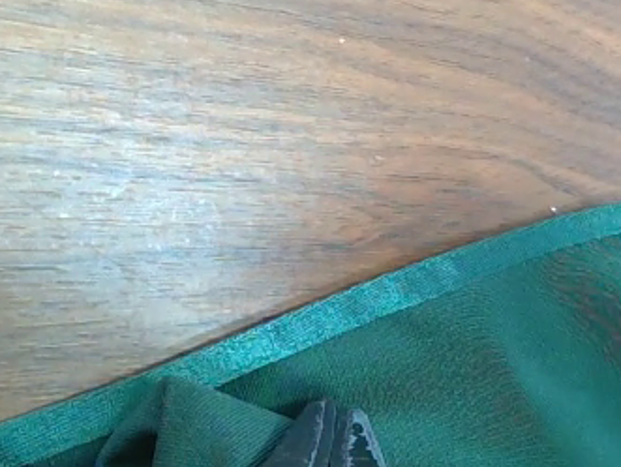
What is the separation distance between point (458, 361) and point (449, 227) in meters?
0.033

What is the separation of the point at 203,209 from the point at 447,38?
7.2 centimetres

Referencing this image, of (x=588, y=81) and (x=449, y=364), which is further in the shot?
(x=588, y=81)

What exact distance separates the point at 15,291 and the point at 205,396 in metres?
0.037

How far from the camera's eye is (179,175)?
0.463 ft

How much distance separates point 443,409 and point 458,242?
4.0 cm

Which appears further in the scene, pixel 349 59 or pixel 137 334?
pixel 349 59

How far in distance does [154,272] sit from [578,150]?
117 millimetres

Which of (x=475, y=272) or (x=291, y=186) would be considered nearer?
(x=291, y=186)

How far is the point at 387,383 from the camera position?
165 millimetres

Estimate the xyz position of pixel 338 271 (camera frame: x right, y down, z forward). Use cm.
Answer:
(0.6, 0.8, 15.6)

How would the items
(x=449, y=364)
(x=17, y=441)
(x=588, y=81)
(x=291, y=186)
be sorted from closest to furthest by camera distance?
(x=17, y=441)
(x=291, y=186)
(x=449, y=364)
(x=588, y=81)

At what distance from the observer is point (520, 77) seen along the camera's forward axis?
183 mm

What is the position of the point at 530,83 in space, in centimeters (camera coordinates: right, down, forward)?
(5.5, -3.7, 18.4)

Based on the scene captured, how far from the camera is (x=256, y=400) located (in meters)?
0.147

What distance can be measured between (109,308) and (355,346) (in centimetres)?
5.5

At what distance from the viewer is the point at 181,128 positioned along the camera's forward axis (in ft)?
0.465

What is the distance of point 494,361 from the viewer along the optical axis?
18.0 centimetres

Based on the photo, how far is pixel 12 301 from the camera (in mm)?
127

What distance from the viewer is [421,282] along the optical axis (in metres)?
0.167

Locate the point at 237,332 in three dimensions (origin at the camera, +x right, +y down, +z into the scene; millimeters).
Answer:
(-14, 20, 145)

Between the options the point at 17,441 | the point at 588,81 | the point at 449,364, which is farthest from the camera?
the point at 588,81

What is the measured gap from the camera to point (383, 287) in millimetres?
160
